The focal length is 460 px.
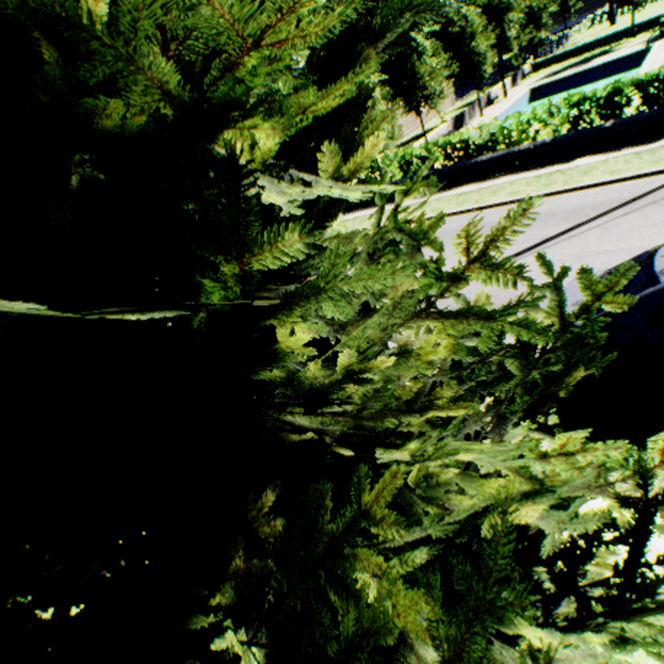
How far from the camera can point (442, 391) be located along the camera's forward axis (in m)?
2.28

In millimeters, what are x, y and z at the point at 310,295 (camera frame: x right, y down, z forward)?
(-65, -97, 1308)

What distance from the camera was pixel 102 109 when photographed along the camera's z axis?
1127 mm

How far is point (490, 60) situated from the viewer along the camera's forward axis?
30.1m

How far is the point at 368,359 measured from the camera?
2269 millimetres

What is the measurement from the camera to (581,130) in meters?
16.0

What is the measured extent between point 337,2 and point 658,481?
221 inches

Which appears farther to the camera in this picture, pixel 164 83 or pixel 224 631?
pixel 224 631

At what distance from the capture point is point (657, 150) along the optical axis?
1387cm

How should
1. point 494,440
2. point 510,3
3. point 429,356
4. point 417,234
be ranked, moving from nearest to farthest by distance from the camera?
point 429,356, point 494,440, point 417,234, point 510,3

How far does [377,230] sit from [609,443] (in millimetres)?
1674

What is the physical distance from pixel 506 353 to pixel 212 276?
198 cm

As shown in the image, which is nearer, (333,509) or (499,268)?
(499,268)

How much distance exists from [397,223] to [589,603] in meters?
2.11

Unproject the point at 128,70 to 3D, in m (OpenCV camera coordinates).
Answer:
(-0.44, -0.56, 1.02)

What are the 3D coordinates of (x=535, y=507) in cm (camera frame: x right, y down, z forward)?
(84, 74, 193)

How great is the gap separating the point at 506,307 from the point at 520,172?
17.1 m

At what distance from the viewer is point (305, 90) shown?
1408 mm

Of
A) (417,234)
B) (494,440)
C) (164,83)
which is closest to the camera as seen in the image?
(164,83)

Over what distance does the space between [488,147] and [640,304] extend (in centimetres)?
1470

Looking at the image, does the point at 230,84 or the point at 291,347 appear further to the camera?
the point at 291,347

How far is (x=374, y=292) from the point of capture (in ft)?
9.18

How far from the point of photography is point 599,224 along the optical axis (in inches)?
442
